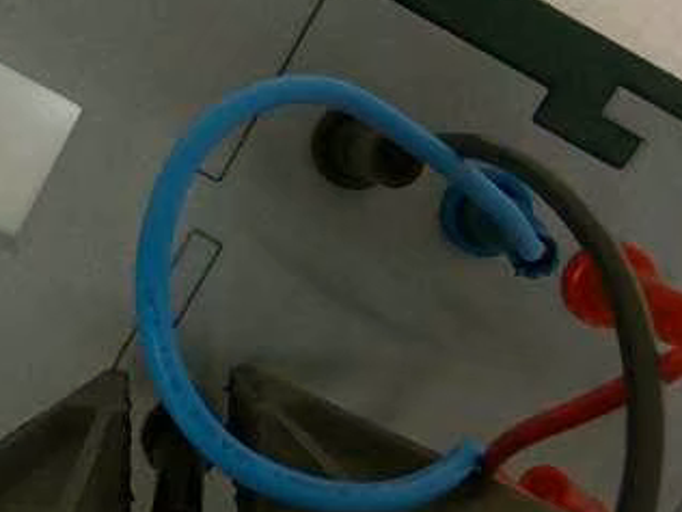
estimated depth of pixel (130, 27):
13.8 cm
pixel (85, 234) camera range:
14.4 cm
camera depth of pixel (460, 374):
15.8 cm
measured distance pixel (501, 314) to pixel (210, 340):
4.7 cm
